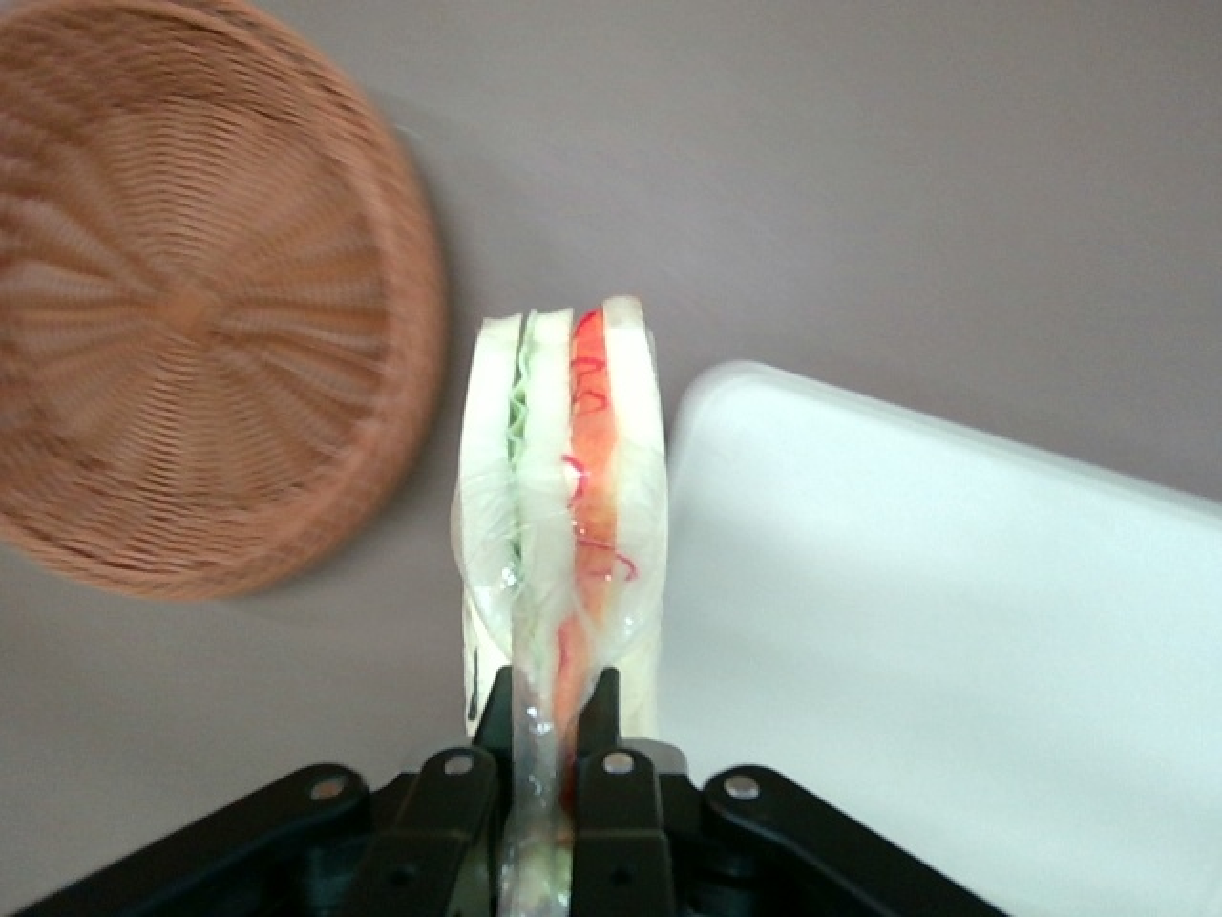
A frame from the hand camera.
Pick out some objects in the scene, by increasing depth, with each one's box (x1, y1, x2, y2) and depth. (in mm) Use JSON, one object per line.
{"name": "brown wicker basket", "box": [0, 0, 445, 598], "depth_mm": 396}
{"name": "white plastic tray", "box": [661, 363, 1222, 917], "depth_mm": 402}

